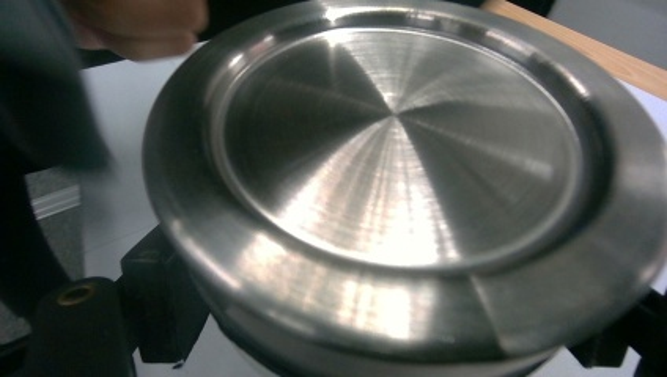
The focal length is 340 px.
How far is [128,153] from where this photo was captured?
11.51 inches

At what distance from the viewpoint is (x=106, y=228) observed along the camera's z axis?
0.244 metres

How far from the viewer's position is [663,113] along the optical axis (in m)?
0.311

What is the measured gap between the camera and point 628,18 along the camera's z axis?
141.6cm

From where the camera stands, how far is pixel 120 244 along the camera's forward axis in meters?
0.235

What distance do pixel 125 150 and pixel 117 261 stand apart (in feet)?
0.372

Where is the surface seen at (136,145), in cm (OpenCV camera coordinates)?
(-17.2, -3.9, 29.8)

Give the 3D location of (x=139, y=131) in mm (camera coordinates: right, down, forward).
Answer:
(-175, -53, 309)

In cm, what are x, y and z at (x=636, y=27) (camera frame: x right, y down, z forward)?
(125.9, -67.1, 140.7)

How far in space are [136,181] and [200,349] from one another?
15.1 centimetres

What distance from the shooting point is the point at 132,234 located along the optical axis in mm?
240

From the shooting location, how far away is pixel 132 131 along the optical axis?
30.9cm

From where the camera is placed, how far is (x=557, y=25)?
1.546ft

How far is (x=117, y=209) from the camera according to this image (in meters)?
0.254
